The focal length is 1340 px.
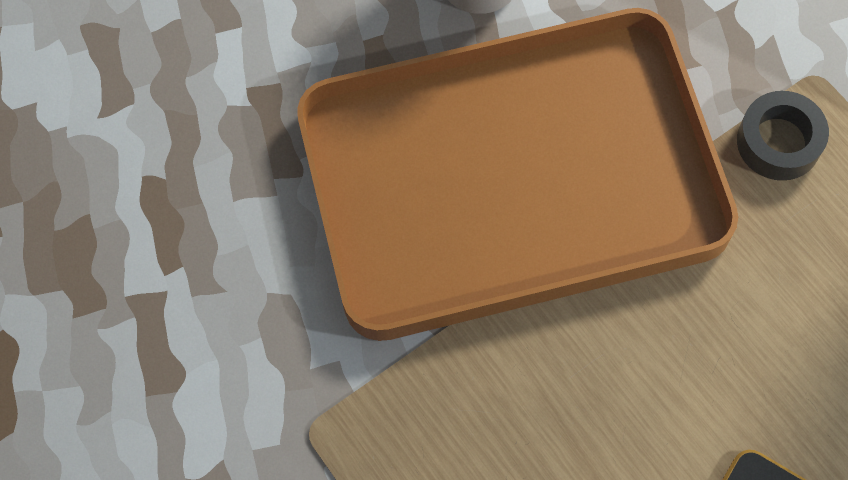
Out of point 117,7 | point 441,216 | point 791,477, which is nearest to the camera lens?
point 791,477

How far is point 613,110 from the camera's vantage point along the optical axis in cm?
82.7

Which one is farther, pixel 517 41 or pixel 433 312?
pixel 517 41

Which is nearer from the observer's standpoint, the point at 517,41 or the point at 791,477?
the point at 791,477

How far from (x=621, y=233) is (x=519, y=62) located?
13.0 cm

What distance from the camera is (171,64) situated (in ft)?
2.79

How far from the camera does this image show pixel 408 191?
811 mm

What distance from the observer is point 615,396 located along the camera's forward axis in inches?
30.14

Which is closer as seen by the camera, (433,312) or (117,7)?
(433,312)

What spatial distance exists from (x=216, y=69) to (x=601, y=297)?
283mm

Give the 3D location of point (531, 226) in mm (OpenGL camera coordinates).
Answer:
(64, 8, -801)

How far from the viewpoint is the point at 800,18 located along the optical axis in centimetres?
85.3

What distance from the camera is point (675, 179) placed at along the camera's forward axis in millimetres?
810

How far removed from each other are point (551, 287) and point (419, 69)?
6.53 inches

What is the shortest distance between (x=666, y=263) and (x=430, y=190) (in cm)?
14.8

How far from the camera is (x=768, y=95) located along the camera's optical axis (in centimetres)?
81.1

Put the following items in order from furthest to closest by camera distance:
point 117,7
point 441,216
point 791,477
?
point 117,7, point 441,216, point 791,477

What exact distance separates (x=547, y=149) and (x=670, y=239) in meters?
0.09

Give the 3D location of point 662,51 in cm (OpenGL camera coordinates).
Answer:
(15.0, 11.9, -84.1)

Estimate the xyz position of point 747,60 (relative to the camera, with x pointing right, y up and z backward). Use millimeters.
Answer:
(204, 113, -843)

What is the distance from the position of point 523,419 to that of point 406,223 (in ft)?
0.45

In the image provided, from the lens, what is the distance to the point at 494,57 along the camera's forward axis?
84.1 cm

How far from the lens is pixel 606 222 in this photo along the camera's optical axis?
80.1 centimetres
